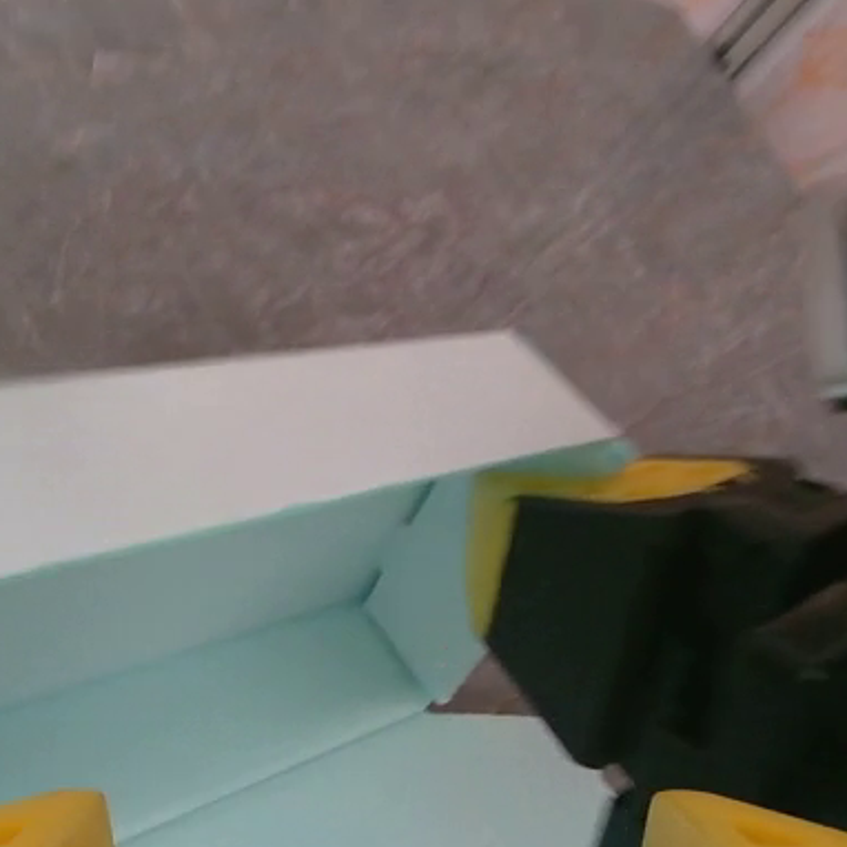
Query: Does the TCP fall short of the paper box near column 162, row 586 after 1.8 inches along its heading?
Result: yes
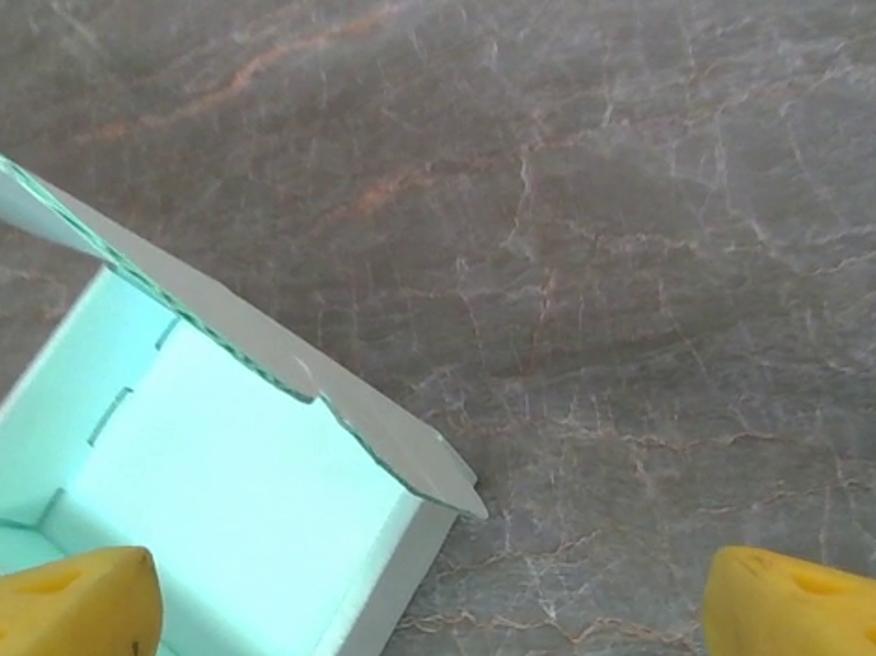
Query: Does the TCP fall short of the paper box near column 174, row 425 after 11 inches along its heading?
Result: no
